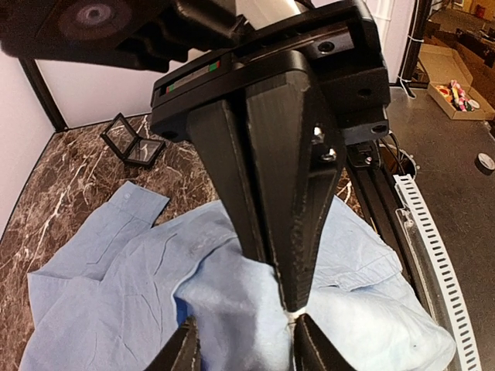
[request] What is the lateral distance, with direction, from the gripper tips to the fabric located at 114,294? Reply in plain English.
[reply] About 7 inches to the left, I think.
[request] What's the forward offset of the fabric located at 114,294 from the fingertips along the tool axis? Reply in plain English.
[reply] It's 7 inches.
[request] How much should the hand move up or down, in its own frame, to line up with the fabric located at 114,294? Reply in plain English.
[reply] The gripper should go 7 inches down.
